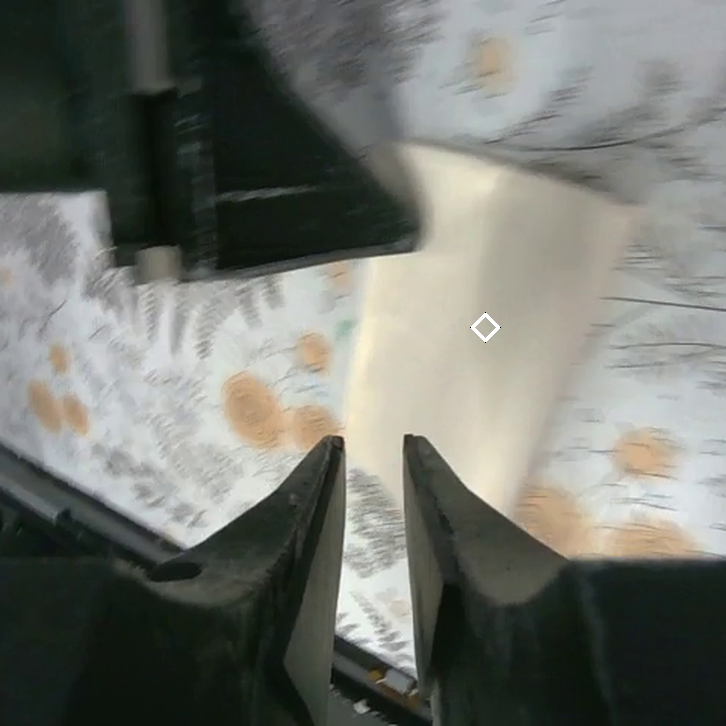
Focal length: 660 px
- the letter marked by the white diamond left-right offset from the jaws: 3.9 centimetres to the right
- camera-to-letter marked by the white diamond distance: 22.9 centimetres
